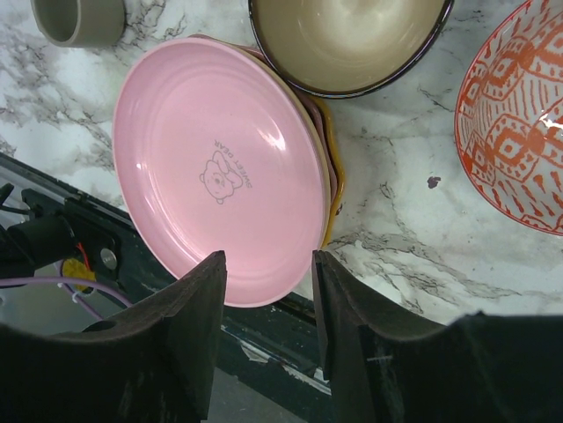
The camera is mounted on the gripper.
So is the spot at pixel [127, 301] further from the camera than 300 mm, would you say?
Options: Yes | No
Yes
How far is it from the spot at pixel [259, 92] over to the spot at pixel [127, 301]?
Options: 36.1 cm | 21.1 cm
36.1 cm
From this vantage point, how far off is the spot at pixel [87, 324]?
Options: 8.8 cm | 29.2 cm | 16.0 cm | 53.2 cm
53.2 cm
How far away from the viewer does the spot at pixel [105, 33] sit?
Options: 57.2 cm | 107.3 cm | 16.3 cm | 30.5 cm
30.5 cm
